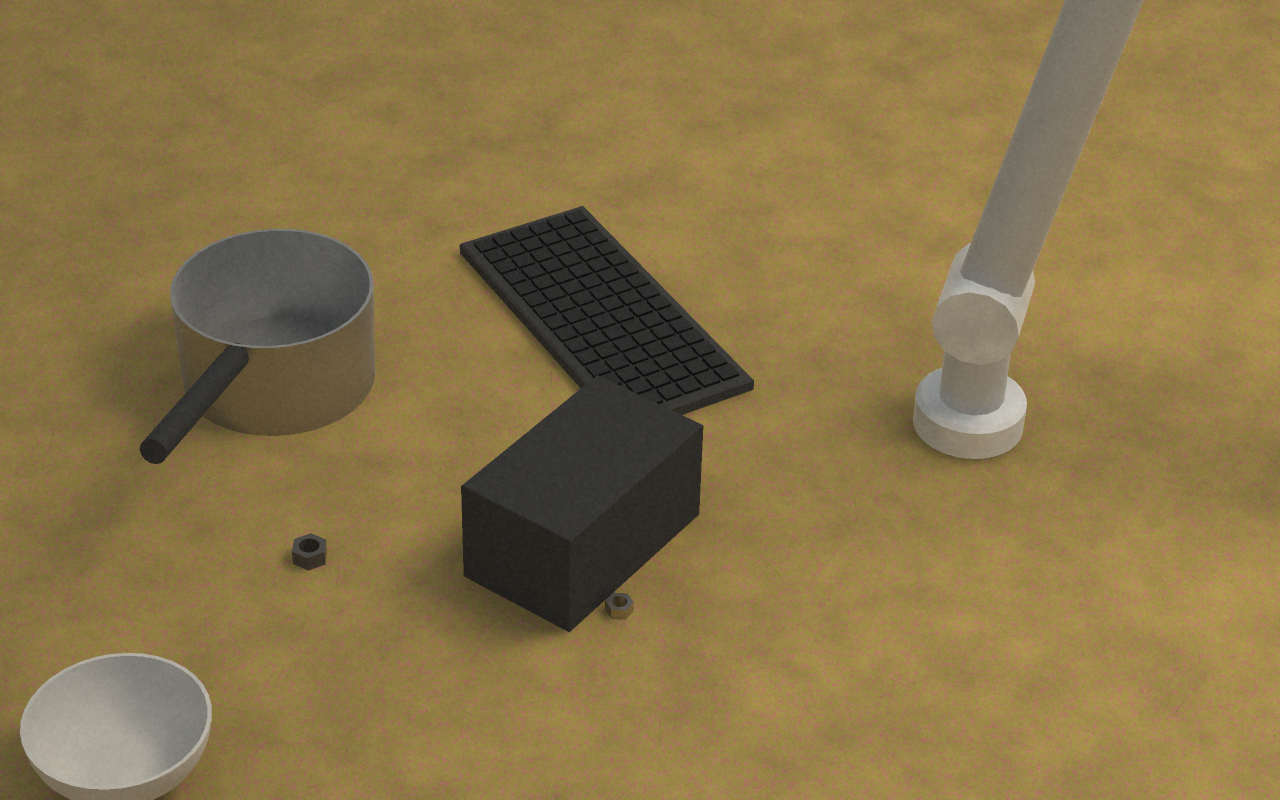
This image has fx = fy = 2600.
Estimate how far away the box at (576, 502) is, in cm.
205.6
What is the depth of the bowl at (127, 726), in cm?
183.4
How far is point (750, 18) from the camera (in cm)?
273.4
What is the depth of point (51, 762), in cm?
186.4
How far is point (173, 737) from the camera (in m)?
1.896
